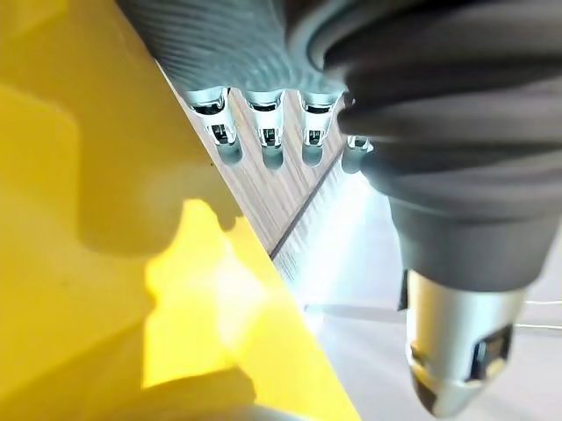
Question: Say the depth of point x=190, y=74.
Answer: Close to 11.2 cm.

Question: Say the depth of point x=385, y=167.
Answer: Close to 7.1 cm.

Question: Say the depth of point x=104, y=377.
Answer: Close to 8.4 cm.

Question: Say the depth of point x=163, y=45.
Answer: Close to 9.8 cm.

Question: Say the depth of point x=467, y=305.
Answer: Close to 7.2 cm.

